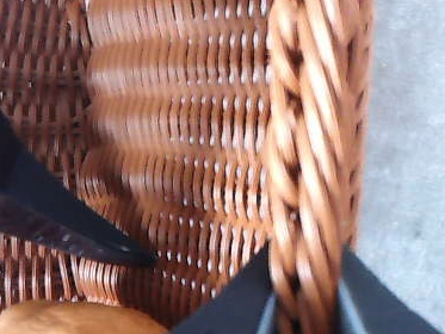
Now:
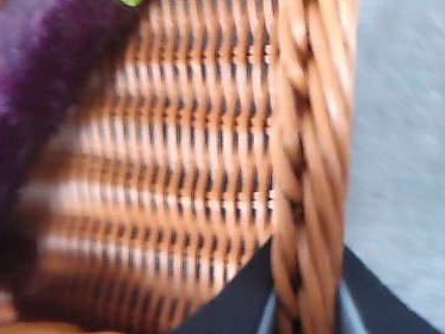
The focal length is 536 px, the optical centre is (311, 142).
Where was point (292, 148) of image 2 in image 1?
moved
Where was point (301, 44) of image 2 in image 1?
moved
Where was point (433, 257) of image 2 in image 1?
out of view
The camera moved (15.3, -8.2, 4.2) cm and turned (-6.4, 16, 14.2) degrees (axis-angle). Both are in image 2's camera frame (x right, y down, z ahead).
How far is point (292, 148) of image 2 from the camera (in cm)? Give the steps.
Same point in image 1: it moved, so can't triangulate
Depth ≈ 9.8 cm
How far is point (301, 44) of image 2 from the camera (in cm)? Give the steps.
Same point in image 1: it moved, so can't triangulate
Depth ≈ 9.8 cm
